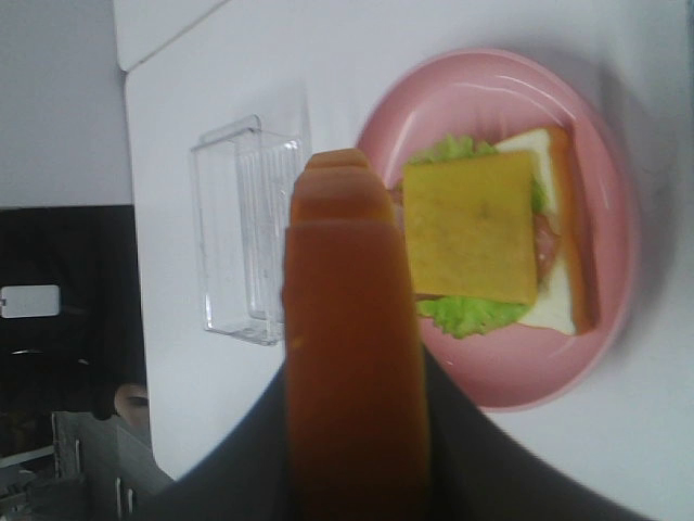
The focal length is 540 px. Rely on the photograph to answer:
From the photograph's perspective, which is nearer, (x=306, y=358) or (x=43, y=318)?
(x=306, y=358)

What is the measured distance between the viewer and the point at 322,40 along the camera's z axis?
1.507 feet

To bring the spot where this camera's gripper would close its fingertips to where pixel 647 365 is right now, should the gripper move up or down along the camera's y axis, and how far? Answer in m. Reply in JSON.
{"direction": "down", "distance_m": 0.032}

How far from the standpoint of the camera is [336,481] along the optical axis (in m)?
0.070

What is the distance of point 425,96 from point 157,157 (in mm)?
493

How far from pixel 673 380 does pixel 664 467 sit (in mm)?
45

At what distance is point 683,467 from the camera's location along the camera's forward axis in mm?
266

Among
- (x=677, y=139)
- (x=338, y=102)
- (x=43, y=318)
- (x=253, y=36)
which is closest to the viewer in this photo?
(x=677, y=139)

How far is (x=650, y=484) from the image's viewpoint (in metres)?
0.278

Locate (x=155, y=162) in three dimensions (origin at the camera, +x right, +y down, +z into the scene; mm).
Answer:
(-264, -107, 749)

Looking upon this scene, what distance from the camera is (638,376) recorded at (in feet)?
0.919

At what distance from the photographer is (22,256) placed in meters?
1.143

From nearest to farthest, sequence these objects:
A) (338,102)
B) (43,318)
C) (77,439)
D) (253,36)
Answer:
(338,102) < (253,36) < (43,318) < (77,439)

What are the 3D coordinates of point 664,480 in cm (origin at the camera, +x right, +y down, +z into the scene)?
(15.8, 12.0, 27.3)

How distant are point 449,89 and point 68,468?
3.814m

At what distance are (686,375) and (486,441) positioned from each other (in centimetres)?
23.7

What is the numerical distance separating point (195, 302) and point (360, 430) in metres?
0.641

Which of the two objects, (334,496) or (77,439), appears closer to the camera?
(334,496)

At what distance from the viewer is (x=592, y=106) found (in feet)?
0.944

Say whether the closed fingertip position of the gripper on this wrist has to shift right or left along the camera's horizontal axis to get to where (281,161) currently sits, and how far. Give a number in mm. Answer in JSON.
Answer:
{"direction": "left", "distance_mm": 62}

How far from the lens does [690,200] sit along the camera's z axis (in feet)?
0.846

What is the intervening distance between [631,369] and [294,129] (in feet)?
1.097

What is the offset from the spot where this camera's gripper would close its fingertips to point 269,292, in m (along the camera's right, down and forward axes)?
(-0.078, 0.021, 0.422)

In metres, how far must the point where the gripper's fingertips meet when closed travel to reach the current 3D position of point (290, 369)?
0.047

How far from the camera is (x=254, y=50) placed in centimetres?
54.1

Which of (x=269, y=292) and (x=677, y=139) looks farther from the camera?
(x=269, y=292)

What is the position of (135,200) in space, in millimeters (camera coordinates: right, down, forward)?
(-319, -60, 820)
